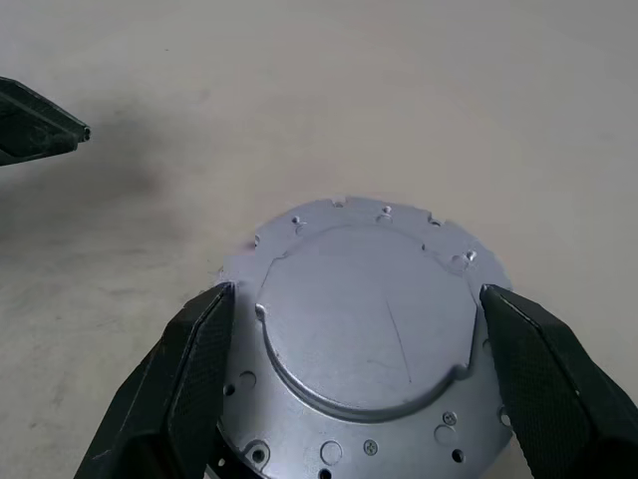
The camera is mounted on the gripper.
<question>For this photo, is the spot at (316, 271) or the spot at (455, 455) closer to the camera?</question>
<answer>spot at (455, 455)</answer>
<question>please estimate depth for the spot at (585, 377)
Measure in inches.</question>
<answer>2.6</answer>
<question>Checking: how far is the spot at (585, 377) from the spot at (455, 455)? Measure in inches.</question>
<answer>1.2</answer>
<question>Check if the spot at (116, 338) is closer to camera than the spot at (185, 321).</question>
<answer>no</answer>
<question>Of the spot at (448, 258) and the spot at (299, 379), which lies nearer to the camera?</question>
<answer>spot at (299, 379)</answer>
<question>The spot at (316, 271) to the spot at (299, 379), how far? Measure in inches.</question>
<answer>1.1</answer>
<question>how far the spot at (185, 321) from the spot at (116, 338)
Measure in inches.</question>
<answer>2.9</answer>
